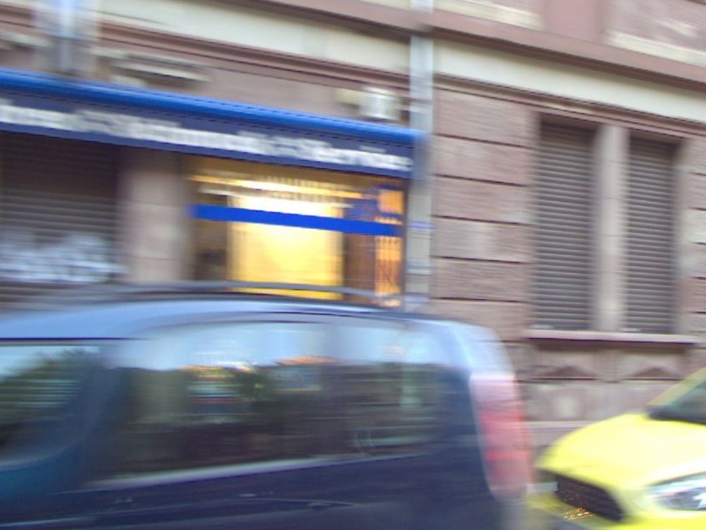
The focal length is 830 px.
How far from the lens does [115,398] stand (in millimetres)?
3060

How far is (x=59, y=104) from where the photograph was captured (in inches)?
254

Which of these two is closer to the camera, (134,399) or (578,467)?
(134,399)

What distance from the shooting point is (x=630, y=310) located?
8.32 m

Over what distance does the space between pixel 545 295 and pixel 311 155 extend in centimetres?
269

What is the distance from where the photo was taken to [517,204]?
303 inches

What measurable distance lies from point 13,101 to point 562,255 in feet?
16.1

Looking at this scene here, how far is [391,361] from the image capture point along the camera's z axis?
4.58m

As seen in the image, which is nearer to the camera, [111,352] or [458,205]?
[111,352]

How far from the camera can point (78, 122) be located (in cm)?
651

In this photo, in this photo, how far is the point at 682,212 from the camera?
333 inches

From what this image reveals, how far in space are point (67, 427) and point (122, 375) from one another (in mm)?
301

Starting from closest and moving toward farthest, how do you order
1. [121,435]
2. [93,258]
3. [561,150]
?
[121,435]
[93,258]
[561,150]

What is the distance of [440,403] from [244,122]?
13.4 ft

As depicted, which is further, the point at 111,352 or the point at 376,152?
the point at 376,152

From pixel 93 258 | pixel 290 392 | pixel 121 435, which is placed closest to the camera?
pixel 121 435

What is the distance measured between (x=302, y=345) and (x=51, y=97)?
4113mm

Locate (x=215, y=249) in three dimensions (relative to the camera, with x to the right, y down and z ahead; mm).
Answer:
(-2287, -225, 14504)

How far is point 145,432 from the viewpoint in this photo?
118 inches

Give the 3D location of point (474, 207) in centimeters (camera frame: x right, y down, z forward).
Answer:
(111, -50, 758)

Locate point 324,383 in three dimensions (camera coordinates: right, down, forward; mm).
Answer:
(-105, 437, 3201)

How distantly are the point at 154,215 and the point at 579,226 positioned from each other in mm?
4061

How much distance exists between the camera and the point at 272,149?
274 inches
